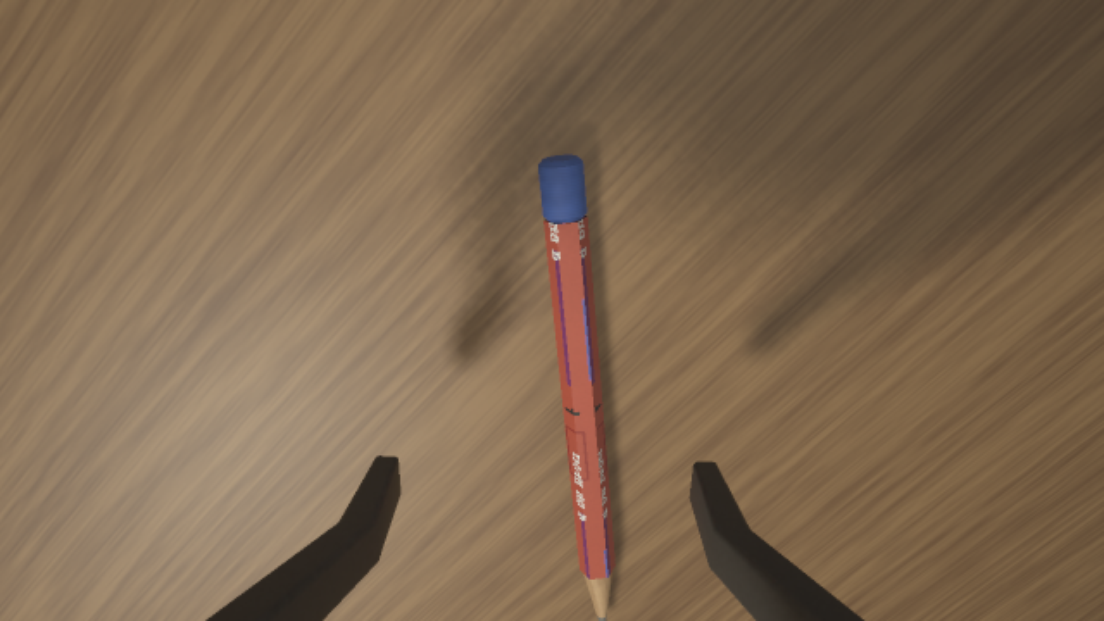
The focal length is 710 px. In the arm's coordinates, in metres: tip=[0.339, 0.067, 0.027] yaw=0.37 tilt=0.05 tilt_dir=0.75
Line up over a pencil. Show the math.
Pencil: pixel (578, 368)
Going straight down, the gripper lands at: (541, 410)
Error right in the picture ~ 0.008 m
Error up in the picture ~ 0.014 m
Picture right, in the arm's axes = (cos(yaw), sin(yaw)) = (cos(0.37), sin(0.37)) = (0.932, 0.362)
Picture up, in the arm's axes = (-sin(yaw), cos(yaw)) = (-0.362, 0.932)
Move = error right * picture right + error up * picture up = 0.008 * (0.932, 0.362) + 0.014 * (-0.362, 0.932) = (0.002, 0.016) m
Target = tip + move = (0.339, 0.067) + (0.002, 0.016) = (0.341, 0.083) m
Distance to move = sqrt(0.002**2 + 0.016**2) = 0.016 m
Lined up already (within 0.02 m)? 0.016 < 0.02, so yes
